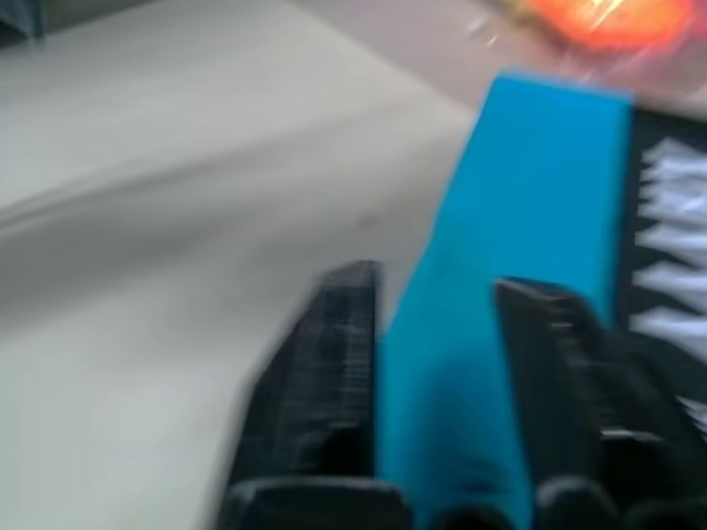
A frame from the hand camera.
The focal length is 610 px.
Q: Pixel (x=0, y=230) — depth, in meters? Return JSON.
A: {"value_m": 0.285}
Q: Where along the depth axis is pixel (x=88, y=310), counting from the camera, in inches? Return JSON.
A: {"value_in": 10.0}
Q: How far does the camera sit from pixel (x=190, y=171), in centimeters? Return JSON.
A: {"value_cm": 31.4}
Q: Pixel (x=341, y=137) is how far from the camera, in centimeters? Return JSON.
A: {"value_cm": 33.5}
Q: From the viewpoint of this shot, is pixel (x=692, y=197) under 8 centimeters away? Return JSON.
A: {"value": false}
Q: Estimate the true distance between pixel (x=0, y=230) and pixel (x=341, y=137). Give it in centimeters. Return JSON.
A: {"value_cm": 16.8}
